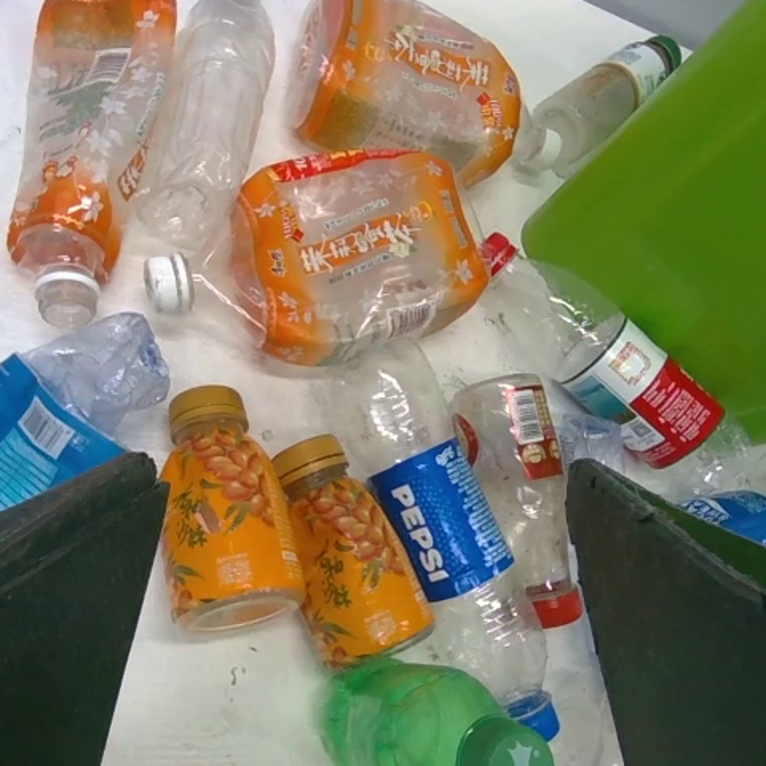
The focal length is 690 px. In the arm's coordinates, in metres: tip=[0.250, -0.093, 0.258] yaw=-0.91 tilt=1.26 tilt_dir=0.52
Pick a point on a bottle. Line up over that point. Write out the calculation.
Bottle: pixel (390, 406)
Spot straight below the gripper: (219, 556)
Gap right in the image ~ 0.090 m
Gap up in the image ~ 0.087 m
Image right, in the arm's axes = (cos(yaw), sin(yaw)) = (cos(-0.91), sin(-0.91)) = (0.614, -0.790)
Image up, in the arm's axes = (-sin(yaw), cos(yaw)) = (0.790, 0.614)
Move = gap right * image right + gap up * image up = 0.090 * (0.614, -0.790) + 0.087 * (0.790, 0.614) = (0.124, -0.018) m
Target = tip + move = (0.250, -0.093) + (0.124, -0.018) = (0.374, -0.111) m
Distance to move = sqrt(0.124**2 + (-0.018)**2) = 0.125 m
Lined up to begin with (within 0.02 m)? 0.125 >= 0.02, so no
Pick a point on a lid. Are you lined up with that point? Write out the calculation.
Lid: pixel (206, 402)
Spot straight below the gripper: (219, 556)
Gap right in the image ~ -0.008 m
Gap up in the image ~ 0.080 m
Image right, in the arm's axes = (cos(yaw), sin(yaw)) = (cos(-0.91), sin(-0.91)) = (0.614, -0.790)
Image up, in the arm's axes = (-sin(yaw), cos(yaw)) = (0.790, 0.614)
Move = gap right * image right + gap up * image up = -0.008 * (0.614, -0.790) + 0.080 * (0.790, 0.614) = (0.058, 0.055) m
Target = tip + move = (0.250, -0.093) + (0.058, 0.055) = (0.308, -0.038) m
Distance to move = sqrt(0.058**2 + 0.055**2) = 0.080 m
Lined up (within 0.02 m)? 0.080 >= 0.02, so no
